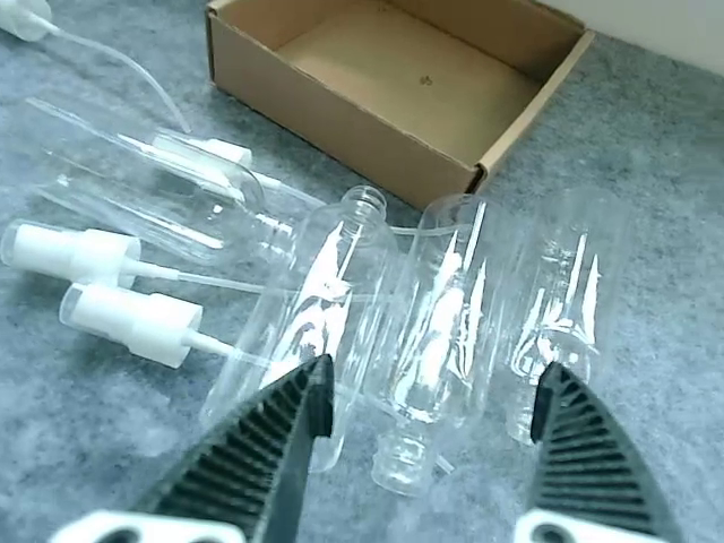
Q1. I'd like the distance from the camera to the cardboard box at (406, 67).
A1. 31.7 cm

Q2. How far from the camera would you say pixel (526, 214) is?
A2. 26.2 cm

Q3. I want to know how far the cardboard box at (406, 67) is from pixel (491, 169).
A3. 13.4 cm

